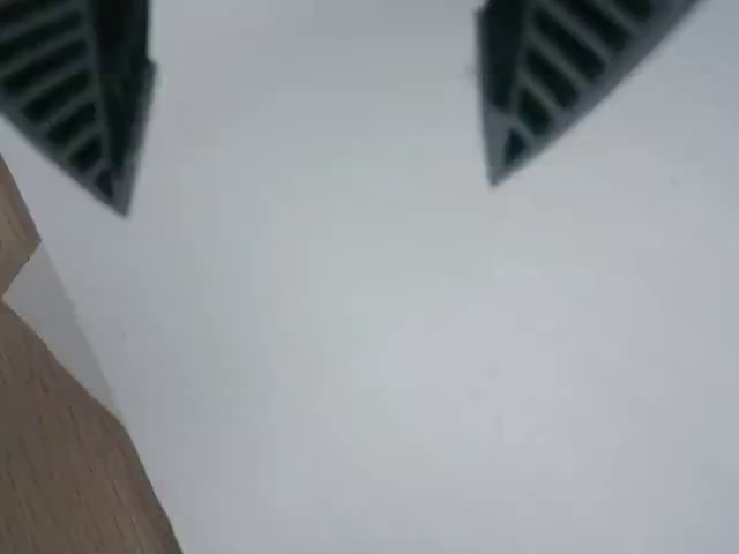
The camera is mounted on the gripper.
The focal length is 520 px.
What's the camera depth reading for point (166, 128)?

Roughly 0.220 m

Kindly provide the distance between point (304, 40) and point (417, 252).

Roughly 0.106 m

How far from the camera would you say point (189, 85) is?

Roughly 0.218 m

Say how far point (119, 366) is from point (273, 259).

Roughly 0.084 m

